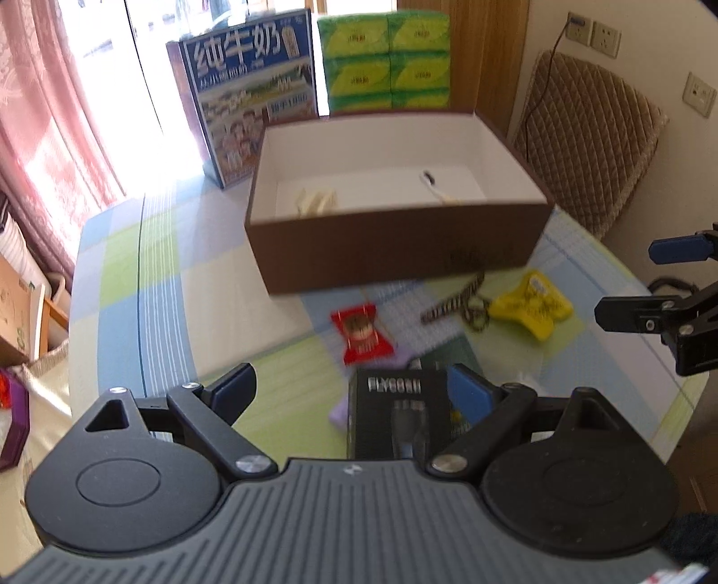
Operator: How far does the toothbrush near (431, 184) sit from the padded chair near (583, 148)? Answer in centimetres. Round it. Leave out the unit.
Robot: 59
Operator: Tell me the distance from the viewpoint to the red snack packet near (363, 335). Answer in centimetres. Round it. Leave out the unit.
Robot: 34
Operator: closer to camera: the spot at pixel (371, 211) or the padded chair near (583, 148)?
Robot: spot at pixel (371, 211)
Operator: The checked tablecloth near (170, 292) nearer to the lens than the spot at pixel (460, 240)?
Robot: No
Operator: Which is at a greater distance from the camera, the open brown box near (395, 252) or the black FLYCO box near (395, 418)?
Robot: open brown box
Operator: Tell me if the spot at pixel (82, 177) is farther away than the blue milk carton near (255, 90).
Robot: Yes
